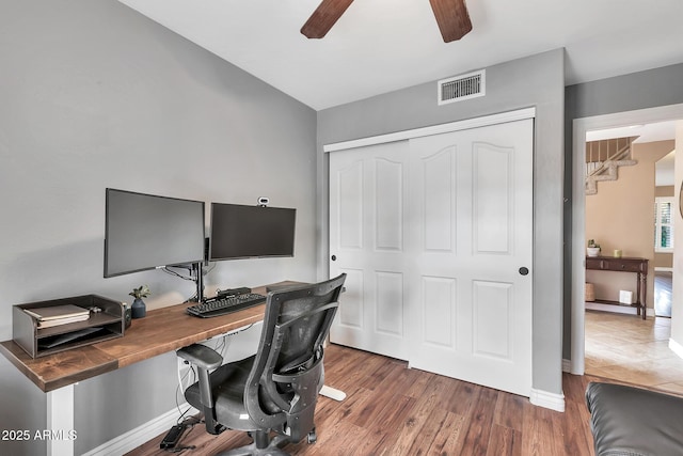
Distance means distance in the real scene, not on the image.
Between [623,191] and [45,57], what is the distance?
639cm

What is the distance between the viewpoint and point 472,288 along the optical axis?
2.41m

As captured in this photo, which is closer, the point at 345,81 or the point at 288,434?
the point at 288,434

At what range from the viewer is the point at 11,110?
1312mm

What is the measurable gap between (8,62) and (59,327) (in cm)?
117

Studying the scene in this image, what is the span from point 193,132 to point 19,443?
177 centimetres

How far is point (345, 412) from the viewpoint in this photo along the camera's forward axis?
203cm

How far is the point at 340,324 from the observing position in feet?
10.4

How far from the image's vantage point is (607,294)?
452 cm

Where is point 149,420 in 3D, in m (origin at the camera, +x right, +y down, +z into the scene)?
(-1.13, 1.13, 1.77)

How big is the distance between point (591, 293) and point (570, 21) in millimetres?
4292

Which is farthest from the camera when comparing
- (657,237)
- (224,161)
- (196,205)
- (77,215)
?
(657,237)

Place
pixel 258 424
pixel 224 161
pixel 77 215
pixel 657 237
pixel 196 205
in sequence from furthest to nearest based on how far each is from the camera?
1. pixel 657 237
2. pixel 224 161
3. pixel 196 205
4. pixel 77 215
5. pixel 258 424

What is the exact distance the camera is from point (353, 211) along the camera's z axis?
305 cm

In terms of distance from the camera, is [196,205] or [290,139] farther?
[290,139]

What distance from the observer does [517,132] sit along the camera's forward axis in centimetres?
222

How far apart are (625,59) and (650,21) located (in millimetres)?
452

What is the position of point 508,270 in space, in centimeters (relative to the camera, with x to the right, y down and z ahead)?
(125, 32, 226)

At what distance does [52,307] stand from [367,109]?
2666mm

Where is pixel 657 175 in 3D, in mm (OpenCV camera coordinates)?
(6886, -1138, 6551)

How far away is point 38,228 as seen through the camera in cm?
138

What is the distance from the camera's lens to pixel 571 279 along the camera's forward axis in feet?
8.46

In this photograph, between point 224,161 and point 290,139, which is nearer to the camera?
point 224,161
